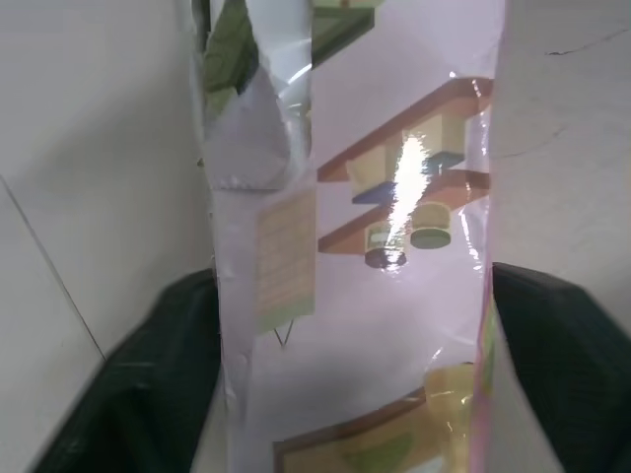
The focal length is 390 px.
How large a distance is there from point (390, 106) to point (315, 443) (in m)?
0.064

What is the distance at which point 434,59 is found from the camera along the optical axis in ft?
0.213

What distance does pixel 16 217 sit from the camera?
0.131 m

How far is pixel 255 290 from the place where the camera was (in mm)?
67

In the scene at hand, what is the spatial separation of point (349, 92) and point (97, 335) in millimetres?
122

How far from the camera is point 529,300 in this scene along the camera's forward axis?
0.254 feet

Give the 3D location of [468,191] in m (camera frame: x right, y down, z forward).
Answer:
(0.028, -0.009, 0.071)

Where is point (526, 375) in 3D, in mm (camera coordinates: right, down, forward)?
(44, 29, 80)

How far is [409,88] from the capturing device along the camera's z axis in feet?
0.216

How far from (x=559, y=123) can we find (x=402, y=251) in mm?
64

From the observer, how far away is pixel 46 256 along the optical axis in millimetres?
132

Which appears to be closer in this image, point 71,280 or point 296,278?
point 296,278

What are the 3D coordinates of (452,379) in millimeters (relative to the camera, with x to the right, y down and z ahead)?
(27, 28, 76)

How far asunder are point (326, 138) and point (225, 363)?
0.145 ft

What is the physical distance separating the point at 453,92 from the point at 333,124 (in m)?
0.022

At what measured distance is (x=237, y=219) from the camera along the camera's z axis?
0.215 ft

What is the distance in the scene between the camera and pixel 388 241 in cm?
7.0

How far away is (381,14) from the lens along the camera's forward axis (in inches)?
2.44

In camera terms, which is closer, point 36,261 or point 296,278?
point 296,278

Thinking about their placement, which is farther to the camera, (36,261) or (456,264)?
(36,261)
